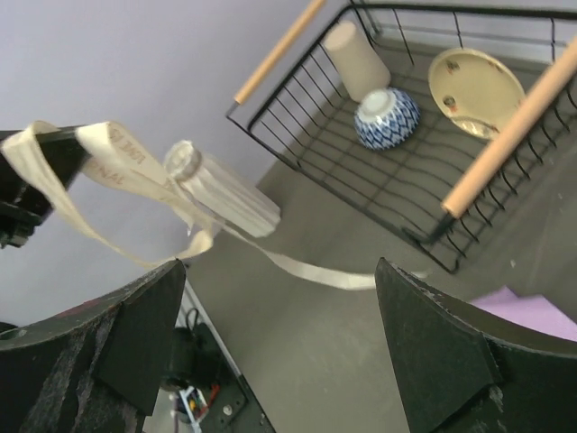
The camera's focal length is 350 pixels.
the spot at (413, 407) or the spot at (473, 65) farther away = spot at (473, 65)
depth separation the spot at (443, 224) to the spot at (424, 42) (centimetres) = 31.6
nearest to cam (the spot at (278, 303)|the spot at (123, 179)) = spot at (123, 179)
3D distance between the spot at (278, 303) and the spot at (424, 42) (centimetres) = 56.8
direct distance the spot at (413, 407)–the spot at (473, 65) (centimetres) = 50.7
